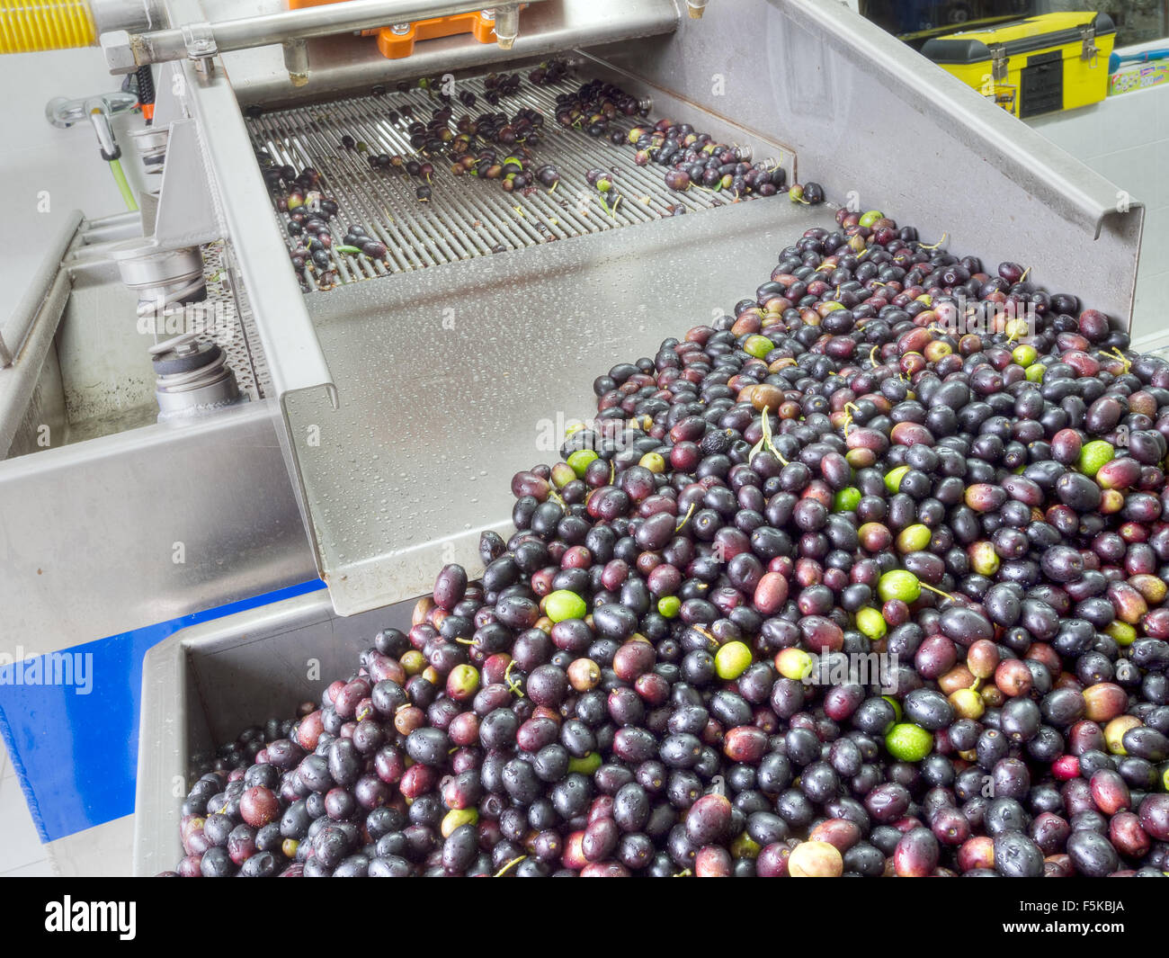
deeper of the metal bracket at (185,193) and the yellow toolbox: the yellow toolbox
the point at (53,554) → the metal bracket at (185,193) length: 402 mm
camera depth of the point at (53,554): 1147 mm
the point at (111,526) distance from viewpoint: 1162 mm
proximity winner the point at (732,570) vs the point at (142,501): the point at (732,570)
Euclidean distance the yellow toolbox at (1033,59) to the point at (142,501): 1681 mm
